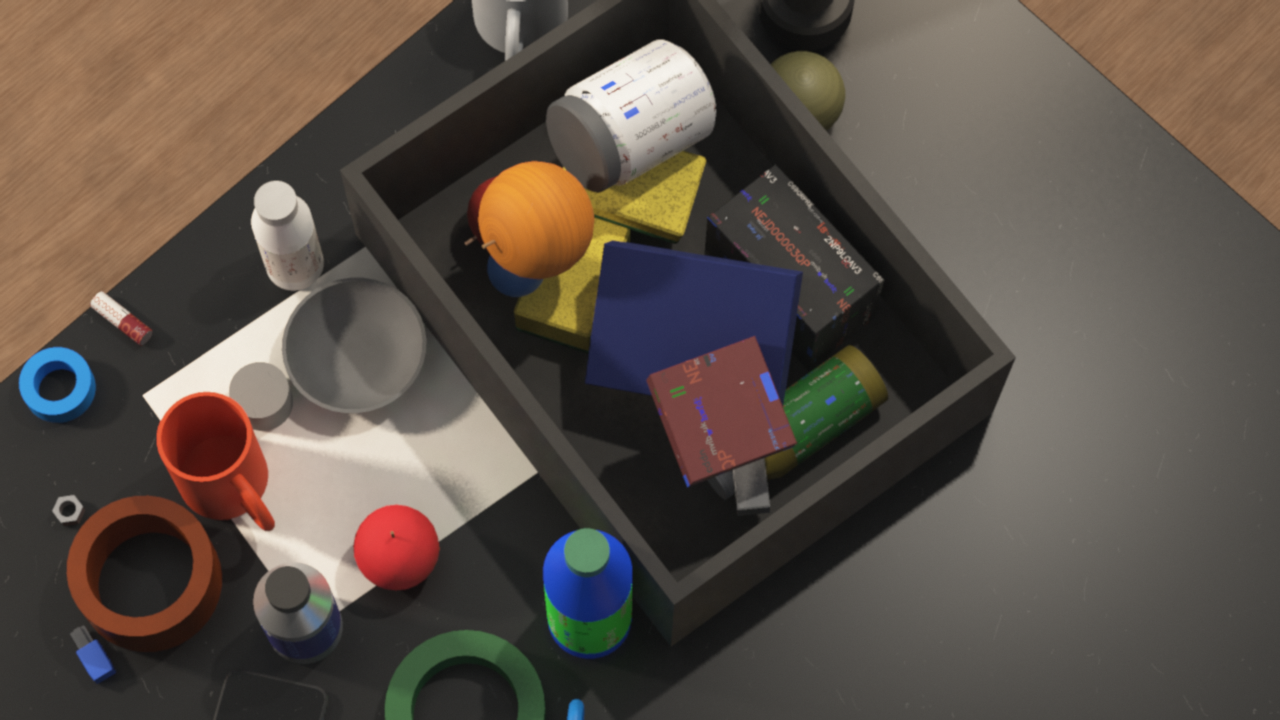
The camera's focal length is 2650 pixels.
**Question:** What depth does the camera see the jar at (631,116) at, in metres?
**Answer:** 1.89 meters

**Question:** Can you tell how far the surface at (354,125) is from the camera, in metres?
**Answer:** 2.04 meters

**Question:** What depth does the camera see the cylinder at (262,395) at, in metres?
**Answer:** 1.94 meters

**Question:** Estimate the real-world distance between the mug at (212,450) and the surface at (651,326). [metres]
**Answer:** 0.34 meters

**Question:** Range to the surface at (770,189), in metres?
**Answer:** 1.94 meters

